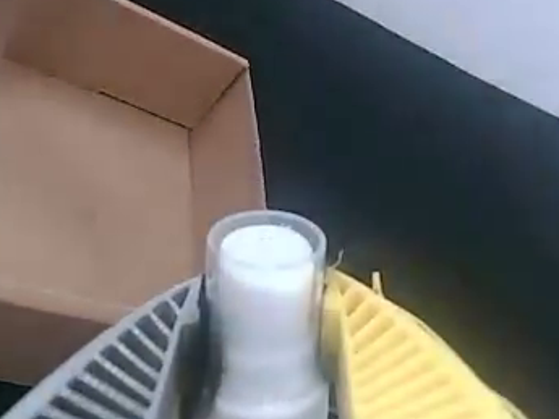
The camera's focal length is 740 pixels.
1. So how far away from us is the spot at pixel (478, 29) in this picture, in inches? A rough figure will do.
about 39 in
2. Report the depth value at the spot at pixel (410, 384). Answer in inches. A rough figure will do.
about 4 in
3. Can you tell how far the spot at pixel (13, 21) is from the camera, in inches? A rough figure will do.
about 11 in
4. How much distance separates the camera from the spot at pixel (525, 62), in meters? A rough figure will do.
about 0.90 m
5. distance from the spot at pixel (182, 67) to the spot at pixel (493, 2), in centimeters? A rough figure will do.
about 74 cm
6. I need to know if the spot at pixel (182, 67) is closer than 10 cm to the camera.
no
